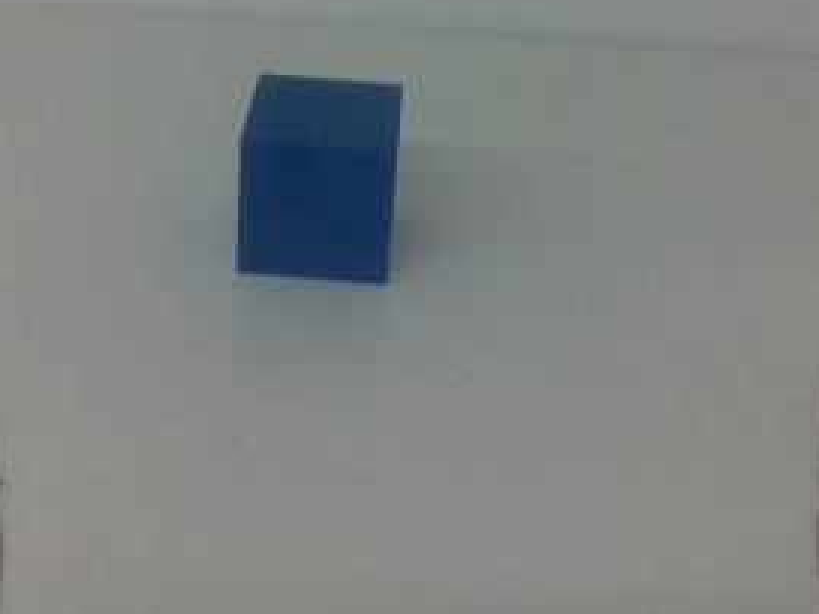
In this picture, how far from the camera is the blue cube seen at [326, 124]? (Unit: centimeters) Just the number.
44.7
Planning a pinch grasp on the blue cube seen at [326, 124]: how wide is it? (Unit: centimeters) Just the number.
4.9
